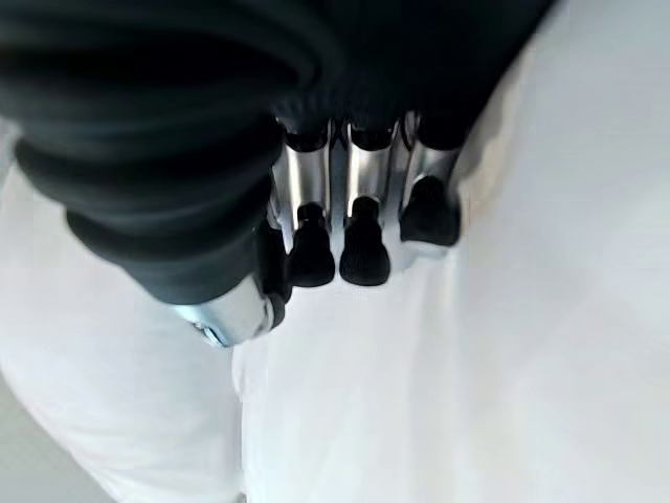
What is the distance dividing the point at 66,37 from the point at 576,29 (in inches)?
3.15

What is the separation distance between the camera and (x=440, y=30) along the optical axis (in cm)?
6.5

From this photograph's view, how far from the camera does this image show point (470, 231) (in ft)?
0.273

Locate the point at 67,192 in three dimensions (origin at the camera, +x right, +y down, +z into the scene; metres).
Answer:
(-0.040, -0.012, 0.053)

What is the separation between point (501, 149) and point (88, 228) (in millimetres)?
89

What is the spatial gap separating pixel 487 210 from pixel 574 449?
0.185 feet

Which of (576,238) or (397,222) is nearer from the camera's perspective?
(576,238)

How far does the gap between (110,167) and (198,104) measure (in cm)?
1.7

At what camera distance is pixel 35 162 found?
5.2 cm

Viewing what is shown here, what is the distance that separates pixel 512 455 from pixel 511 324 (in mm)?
34

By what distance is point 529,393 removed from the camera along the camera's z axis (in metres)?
0.078

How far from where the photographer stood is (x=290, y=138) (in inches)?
3.61

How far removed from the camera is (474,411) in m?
0.091

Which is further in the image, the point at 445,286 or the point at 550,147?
the point at 445,286

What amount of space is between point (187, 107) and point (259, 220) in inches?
1.08

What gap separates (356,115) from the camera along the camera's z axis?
0.082 meters

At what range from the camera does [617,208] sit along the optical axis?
0.200 ft

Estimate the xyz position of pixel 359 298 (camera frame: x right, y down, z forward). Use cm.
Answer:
(1.7, 1.3, 13.9)

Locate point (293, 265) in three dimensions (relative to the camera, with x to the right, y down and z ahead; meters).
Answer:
(-0.008, -0.001, 0.100)

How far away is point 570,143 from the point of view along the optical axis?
0.065 metres

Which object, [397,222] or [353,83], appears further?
[397,222]
